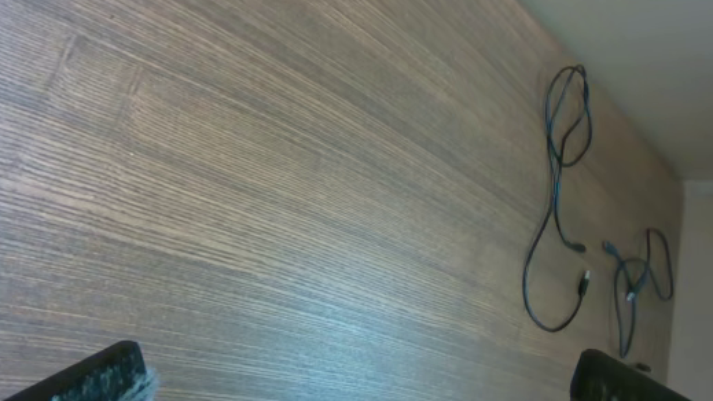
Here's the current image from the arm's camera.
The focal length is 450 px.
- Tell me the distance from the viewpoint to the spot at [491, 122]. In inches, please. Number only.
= 18.7
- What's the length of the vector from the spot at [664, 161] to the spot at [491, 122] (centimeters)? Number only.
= 49.3
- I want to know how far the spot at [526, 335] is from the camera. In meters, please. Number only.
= 0.501
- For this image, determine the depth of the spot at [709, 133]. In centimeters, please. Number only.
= 67.4
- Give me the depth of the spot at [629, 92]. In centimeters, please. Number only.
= 63.2
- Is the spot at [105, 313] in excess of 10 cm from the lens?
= Yep
